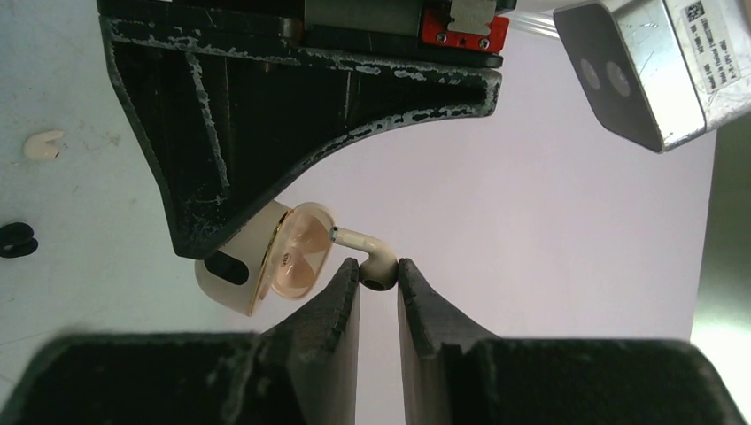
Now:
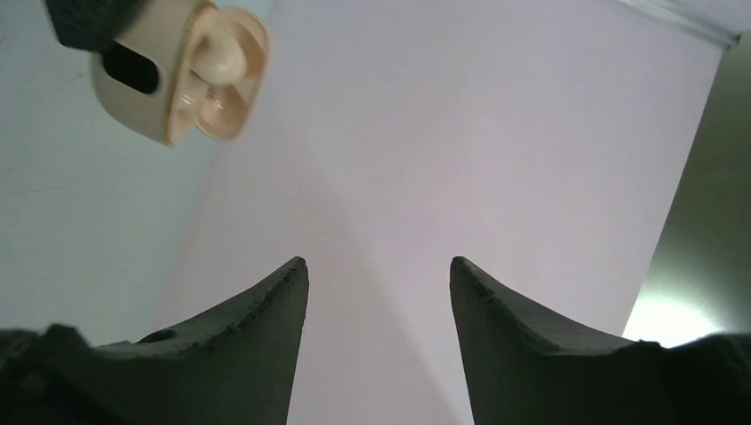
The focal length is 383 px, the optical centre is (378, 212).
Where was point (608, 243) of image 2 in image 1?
[647, 282]
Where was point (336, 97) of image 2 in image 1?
[356, 174]
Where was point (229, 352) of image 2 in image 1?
on the gripper
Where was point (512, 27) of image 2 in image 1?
[512, 87]
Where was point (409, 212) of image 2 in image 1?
[439, 275]
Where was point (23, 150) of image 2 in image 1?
[90, 277]
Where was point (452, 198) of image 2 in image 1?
[479, 257]
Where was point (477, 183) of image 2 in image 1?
[503, 238]
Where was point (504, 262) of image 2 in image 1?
[542, 315]
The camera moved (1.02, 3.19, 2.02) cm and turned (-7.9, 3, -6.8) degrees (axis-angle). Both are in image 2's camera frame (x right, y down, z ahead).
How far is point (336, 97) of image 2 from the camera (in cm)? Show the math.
Match in image 1: (356, 174)
Lens distortion: small
Without the rotation = (356, 174) rotated by (7.9, -3, 6.8) degrees = (343, 116)
Parallax in y = 116 - 97 = 19 px
Pixels from centre = 116 - 212 = -96 px
Depth = (focal length * move down - pixels from centre * move ahead) / parallax = (383 * 3.19 - (-96) * 2.02) / 19 = (1221.77 - (-193.92)) / 19 = 1415.69 / 19 = 74.5 cm
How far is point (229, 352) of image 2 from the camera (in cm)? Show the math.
Match in image 1: it moves with the camera, so can't triangulate
Depth ≈ 7.2 cm
